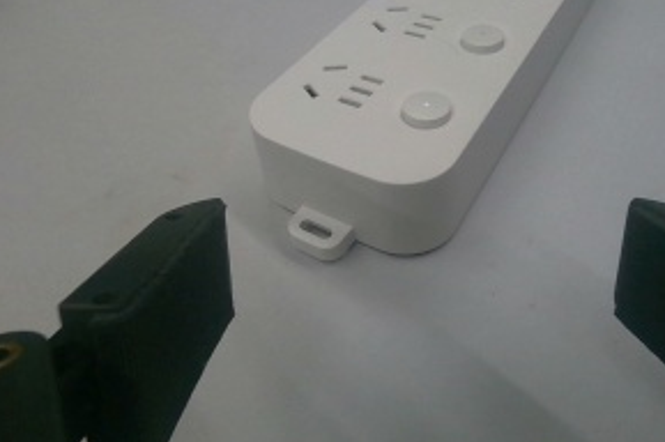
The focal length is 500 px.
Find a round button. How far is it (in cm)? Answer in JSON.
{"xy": [426, 107], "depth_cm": 14.4}
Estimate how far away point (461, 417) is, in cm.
11.9
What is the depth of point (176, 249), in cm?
7.6
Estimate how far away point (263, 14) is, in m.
0.252
